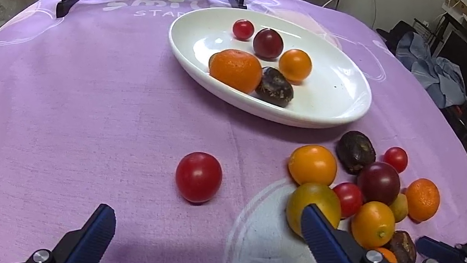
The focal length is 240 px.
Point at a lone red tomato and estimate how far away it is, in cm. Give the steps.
Pixel: (198, 176)
Endpoints: (185, 200), (210, 154)
Size in pixels = sqrt((210 - 185)^2 + (200 - 154)^2) = 52 px
True size ≈ 3.3 cm
Distance from the camera = focal length * true size / size in pixels = 240 * 3.3 / 52 = 15.2 cm
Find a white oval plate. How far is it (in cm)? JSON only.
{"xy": [335, 104], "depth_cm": 24.8}
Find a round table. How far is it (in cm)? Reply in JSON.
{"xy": [56, 104], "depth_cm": 19.2}
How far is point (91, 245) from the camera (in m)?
0.084
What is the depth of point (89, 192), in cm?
14.8
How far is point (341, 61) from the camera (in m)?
0.295
